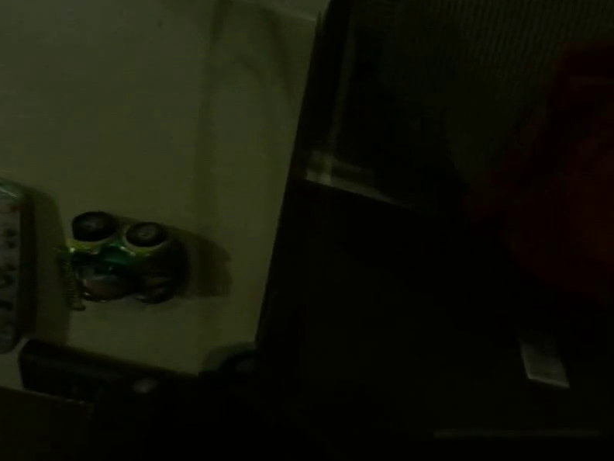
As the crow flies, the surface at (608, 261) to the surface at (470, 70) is 6.9 in.
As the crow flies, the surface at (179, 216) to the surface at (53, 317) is 6.6 in.
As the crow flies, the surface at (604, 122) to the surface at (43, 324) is 18.8 in.
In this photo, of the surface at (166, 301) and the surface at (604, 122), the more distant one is the surface at (166, 301).
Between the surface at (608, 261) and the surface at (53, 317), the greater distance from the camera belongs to the surface at (53, 317).
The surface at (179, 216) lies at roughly 16.8 in from the camera.
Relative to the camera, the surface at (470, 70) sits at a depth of 15.9 in.
